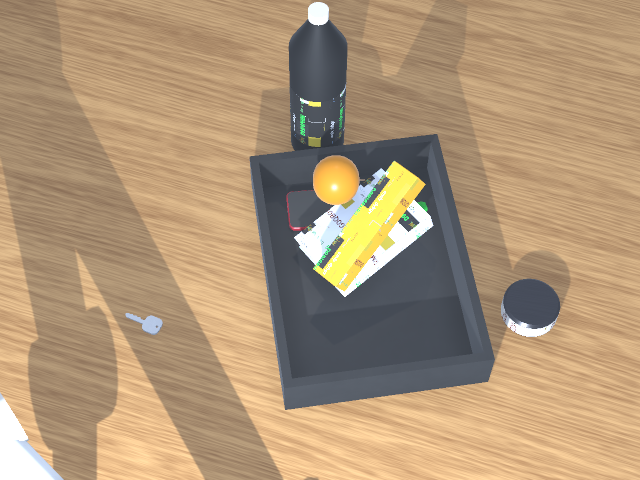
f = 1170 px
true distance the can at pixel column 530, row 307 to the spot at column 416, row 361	0.6 ft
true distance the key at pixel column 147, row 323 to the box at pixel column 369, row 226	1.2 ft
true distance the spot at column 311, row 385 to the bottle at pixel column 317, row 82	1.5 ft
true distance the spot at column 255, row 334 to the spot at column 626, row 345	1.8 ft
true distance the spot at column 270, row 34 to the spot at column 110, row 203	1.4 ft
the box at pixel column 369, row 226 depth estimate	5.6 ft
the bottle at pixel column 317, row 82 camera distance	5.7 ft
